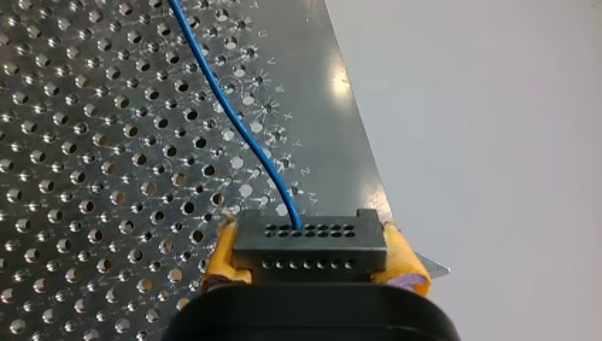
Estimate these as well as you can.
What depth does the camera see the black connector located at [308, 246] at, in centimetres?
11 centimetres

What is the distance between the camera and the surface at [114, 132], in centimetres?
28 centimetres

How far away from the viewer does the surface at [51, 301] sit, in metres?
0.27 metres

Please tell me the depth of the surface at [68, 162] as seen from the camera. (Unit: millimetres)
277 millimetres

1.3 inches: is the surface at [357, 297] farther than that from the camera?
Yes

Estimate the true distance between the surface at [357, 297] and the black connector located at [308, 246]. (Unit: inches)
1 inch

